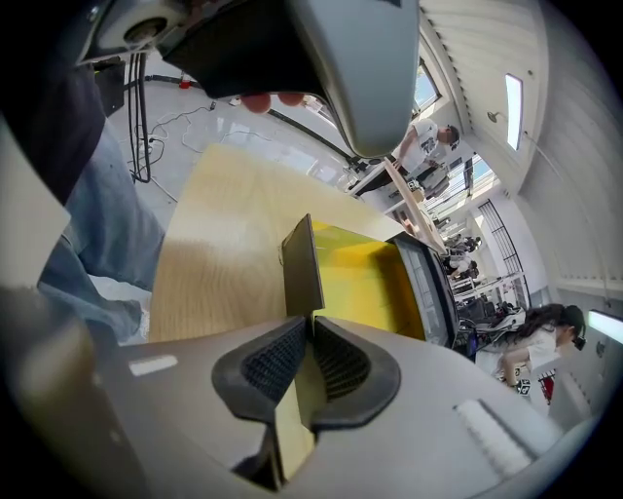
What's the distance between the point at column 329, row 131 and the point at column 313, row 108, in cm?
235.8 centimetres
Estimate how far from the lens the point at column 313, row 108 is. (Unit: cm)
954.3 centimetres
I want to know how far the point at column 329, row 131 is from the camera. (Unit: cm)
1109.9 centimetres
